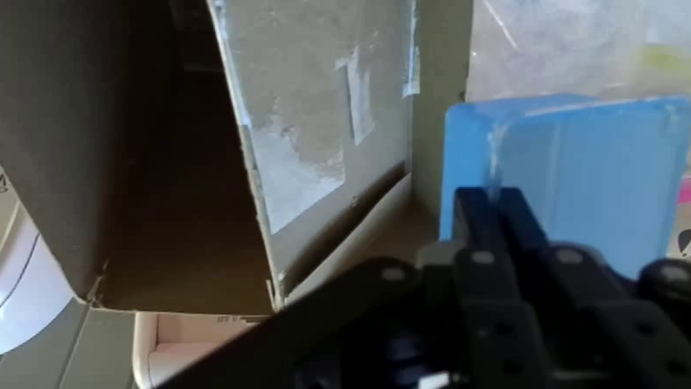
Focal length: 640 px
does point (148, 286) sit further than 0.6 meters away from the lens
No
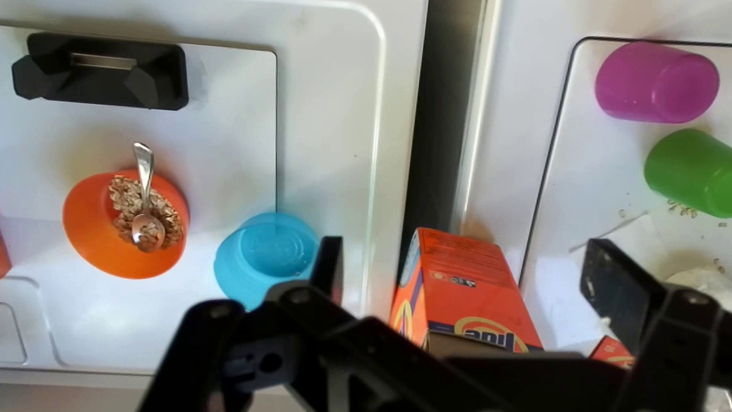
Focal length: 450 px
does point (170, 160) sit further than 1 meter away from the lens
No
